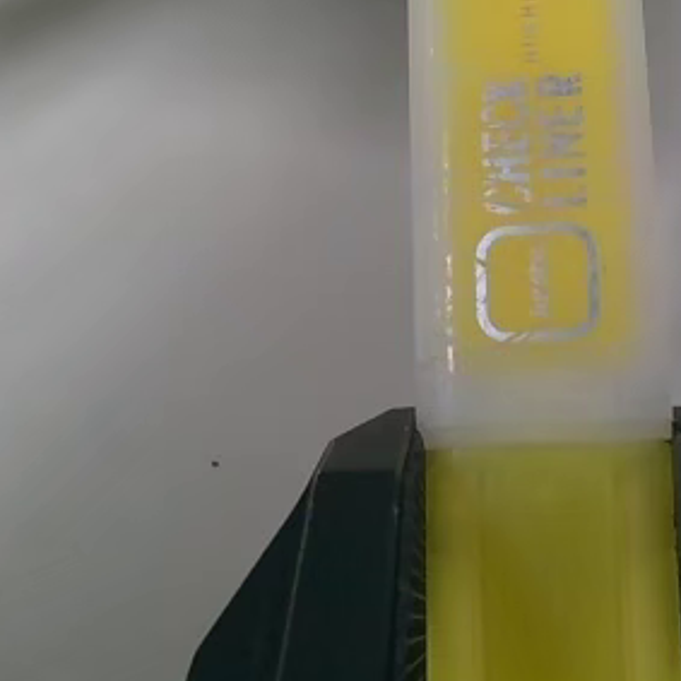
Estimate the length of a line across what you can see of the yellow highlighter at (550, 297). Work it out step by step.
Real size ≈ 2.3 cm
Edge pixels: (417, 302), (657, 294)
Size in pixels = sqrt((657 - 417)^2 + (302 - 294)^2) = 240 px
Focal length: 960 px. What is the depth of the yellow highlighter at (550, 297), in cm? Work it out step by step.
Depth = focal length * real size / size in pixels = 960 * 2.3 / 240 = 9.2 cm
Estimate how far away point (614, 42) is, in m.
0.09
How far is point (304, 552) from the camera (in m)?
0.07
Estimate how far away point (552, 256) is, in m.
0.09
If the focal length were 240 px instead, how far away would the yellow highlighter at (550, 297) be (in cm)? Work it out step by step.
Depth = focal length * real size / size in pixels = 240 * 2.3 / 240 = 2.3 cm
